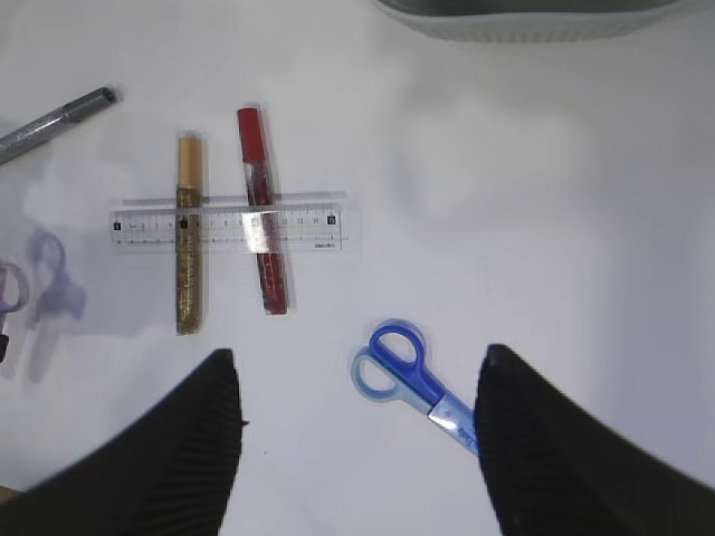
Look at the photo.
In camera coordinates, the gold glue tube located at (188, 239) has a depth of 0.360 metres.
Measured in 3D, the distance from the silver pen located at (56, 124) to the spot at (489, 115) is 0.290 metres.
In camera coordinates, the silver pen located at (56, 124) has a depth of 0.379 metres.
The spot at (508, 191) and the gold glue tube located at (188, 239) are 0.204 metres apart.
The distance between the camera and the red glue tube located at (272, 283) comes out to 0.347 metres.
